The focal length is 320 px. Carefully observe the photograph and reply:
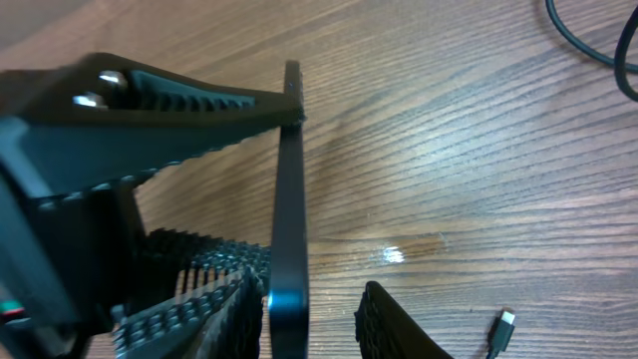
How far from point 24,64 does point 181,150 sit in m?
0.608

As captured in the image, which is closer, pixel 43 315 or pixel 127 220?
pixel 43 315

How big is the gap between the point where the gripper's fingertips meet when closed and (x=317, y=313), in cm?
21.7

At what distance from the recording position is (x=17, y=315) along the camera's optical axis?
0.314 ft

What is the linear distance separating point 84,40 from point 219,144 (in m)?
0.500

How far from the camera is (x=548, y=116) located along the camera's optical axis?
0.797ft

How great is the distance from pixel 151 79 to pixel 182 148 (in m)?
0.039

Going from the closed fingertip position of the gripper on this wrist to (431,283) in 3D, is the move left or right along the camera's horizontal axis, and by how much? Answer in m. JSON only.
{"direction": "right", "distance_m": 0.093}

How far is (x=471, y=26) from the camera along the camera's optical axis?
26.9cm

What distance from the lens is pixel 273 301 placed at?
0.061 metres

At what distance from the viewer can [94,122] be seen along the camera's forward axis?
0.078m

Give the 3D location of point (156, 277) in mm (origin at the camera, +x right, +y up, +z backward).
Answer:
(-74, -46, -149)

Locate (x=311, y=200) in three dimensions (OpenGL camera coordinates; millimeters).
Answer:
(-4, -22, -306)

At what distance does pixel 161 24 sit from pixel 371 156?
1.039 ft

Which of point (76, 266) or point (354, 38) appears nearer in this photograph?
point (76, 266)

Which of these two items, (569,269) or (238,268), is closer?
(238,268)

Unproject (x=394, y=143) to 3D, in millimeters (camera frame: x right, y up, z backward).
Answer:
(68, 31, -283)

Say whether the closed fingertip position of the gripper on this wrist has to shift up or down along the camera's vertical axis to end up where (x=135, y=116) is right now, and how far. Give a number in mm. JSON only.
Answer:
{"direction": "up", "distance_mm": 51}

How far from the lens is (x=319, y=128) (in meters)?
0.310

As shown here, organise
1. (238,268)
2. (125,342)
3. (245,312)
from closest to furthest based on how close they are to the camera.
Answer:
1. (245,312)
2. (125,342)
3. (238,268)

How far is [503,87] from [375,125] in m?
0.105

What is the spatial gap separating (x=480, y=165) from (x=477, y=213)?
0.128 feet

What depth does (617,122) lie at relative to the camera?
0.747 ft

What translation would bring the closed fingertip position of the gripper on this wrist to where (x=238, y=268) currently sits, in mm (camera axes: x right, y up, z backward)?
(-38, -10, -63)

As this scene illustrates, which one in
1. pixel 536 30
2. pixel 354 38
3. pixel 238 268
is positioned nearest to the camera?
pixel 238 268

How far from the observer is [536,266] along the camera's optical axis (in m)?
0.237

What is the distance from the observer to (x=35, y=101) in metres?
0.074
